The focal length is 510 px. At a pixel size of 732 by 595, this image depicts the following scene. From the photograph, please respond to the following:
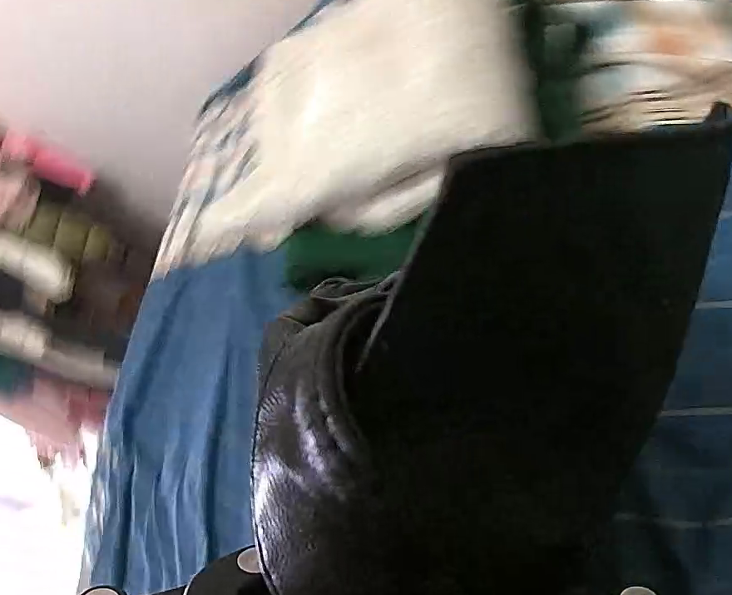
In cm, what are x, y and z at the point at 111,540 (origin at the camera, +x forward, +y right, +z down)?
(70.2, -42.2, 39.5)

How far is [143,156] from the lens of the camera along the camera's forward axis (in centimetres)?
158.3

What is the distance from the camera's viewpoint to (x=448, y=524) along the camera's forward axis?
62 millimetres

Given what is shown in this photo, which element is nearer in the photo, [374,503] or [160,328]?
[374,503]

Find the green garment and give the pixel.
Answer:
(344, 255)

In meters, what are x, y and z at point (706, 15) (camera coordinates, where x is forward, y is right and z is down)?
(0.248, 0.226, -0.193)

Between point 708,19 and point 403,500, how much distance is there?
0.360m

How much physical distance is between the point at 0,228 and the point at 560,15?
5.993 ft

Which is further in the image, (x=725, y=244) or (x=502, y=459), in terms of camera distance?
(x=725, y=244)

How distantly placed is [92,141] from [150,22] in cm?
65.9

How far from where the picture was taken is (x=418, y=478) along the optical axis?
2.42 inches

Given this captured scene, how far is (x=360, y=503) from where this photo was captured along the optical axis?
61 millimetres

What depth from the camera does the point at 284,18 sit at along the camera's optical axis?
3.304 feet

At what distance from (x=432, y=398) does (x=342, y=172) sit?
1.035 ft

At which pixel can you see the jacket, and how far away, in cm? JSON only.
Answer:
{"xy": [495, 413], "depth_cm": 6.3}

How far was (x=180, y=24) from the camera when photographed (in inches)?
41.22

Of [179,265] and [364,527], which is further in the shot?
[179,265]

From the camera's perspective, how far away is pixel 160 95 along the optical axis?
50.95 inches

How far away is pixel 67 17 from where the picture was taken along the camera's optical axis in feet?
3.338
